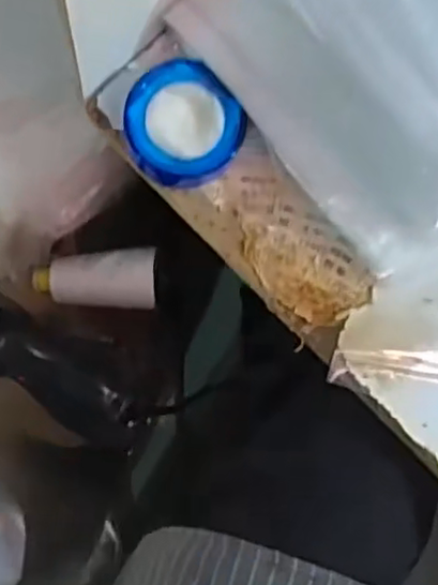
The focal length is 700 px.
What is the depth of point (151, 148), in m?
0.392
